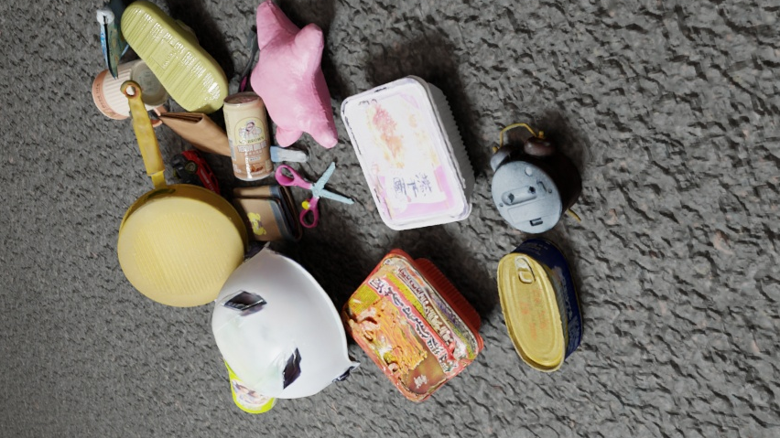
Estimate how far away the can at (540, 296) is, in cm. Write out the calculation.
Edge pixels: (523, 241), (557, 369)
Physical size parallel to the image plane ≈ 15.0 cm
Size in the image = √((557 - 523)² + (369 - 241)²) = 132 px
Focal length ≈ 840 px
Depth = focal length · physical size / size in the image = 840 · 15.0 / 132 = 95.5 cm
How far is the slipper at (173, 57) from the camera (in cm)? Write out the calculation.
Edge pixels: (130, 3), (219, 109)
Physical size parallel to the image plane ≈ 19.8 cm
Size in the image = √((219 - 130)² + (109 - 3)²) = 138 px
Depth = focal length · physical size / size in the image = 840 · 19.8 / 138 = 120.5 cm
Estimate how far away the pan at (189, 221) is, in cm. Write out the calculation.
Edge pixels: (138, 84), (133, 286)
Physical size parallel to the image plane ≈ 30.1 cm
Size in the image = √((138 - 133)² + (286 - 84)²) = 202 px
Depth = focal length · physical size / size in the image = 840 · 30.1 / 202 = 125.2 cm
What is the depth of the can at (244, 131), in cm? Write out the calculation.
Edge pixels: (241, 92), (256, 180)
Physical size parallel to the image plane ≈ 12.7 cm
Size in the image = √((256 - 241)² + (180 - 92)²) = 89 px
Depth = focal length · physical size / size in the image = 840 · 12.7 / 89 = 119.9 cm
